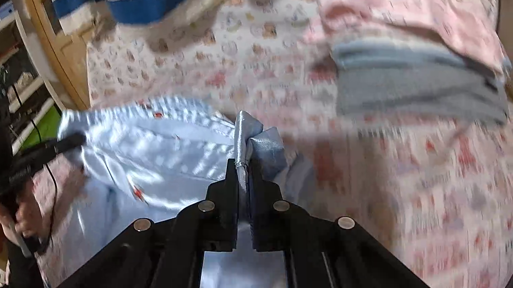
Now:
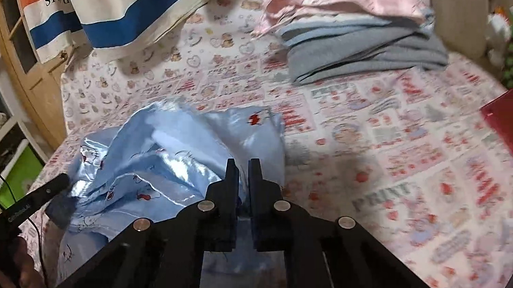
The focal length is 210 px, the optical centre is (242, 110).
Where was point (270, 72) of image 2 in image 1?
[314, 86]
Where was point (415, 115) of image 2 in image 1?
[460, 198]
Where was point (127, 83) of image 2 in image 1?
[154, 60]
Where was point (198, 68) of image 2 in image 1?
[234, 58]
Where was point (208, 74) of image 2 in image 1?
[243, 69]
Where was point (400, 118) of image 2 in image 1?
[444, 200]
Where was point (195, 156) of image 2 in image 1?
hidden
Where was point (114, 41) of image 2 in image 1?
[139, 20]
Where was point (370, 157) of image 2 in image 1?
[395, 249]
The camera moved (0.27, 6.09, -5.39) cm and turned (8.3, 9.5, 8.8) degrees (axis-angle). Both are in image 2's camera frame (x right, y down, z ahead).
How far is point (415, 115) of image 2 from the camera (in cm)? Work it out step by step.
In image 1: (460, 198)
Lens distortion: too large to triangulate
Depth by eye ≈ 17.4 cm
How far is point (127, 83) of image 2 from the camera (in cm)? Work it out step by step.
In image 1: (154, 60)
Lens distortion: too large to triangulate
Depth by eye ≈ 52.5 cm
